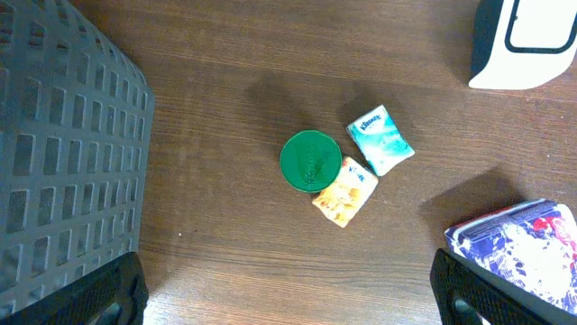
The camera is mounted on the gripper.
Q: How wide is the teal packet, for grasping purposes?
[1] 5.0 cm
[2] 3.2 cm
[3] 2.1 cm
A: 1
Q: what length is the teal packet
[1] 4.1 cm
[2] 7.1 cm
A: 2
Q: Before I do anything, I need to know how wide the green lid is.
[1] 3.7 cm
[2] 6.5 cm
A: 2
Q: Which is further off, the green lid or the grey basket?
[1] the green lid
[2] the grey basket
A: 1
